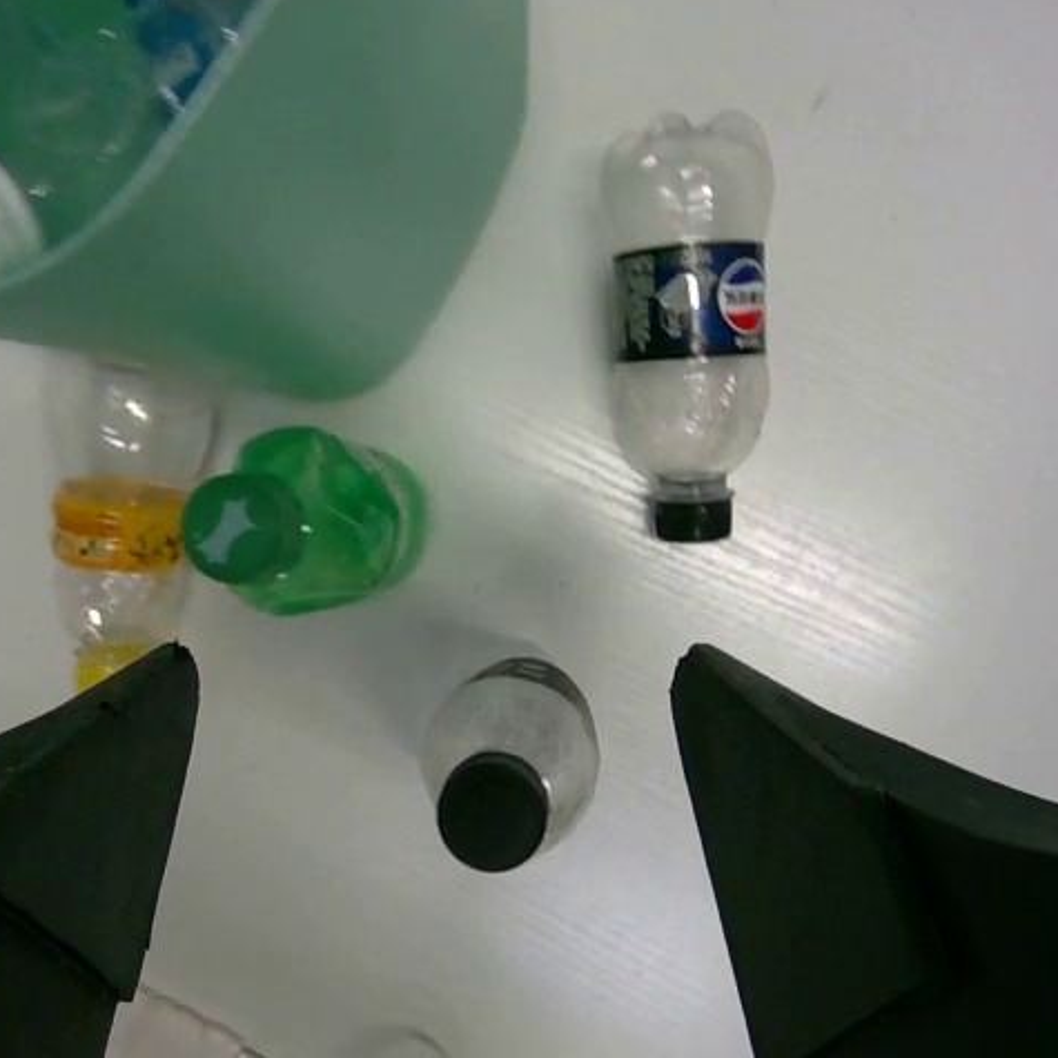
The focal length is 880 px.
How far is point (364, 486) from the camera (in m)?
0.282
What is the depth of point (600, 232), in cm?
36.7
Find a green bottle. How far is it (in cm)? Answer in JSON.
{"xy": [312, 524], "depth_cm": 25.1}
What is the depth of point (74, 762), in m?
0.099
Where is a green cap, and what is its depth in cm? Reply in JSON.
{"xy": [243, 533], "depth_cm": 22.7}
